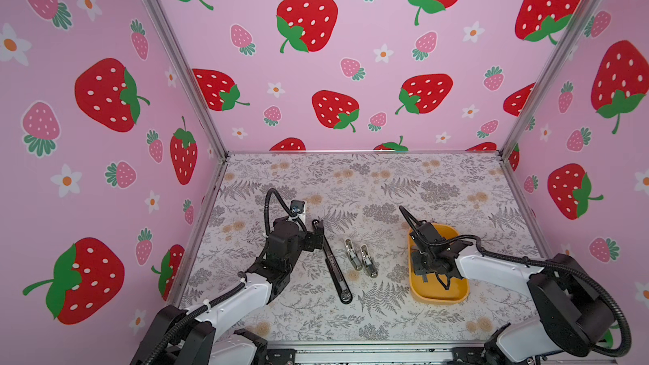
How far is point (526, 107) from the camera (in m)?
1.094
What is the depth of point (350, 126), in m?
1.180
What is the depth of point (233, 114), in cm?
112.3
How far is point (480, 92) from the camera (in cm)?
107.2
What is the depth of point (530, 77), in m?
1.024
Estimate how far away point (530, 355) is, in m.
0.586
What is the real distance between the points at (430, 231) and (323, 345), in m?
0.420
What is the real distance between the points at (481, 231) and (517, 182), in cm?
34.5
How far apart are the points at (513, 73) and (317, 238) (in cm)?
85.4
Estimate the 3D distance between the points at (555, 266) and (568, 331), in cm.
9.9
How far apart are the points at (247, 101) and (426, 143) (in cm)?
72.5
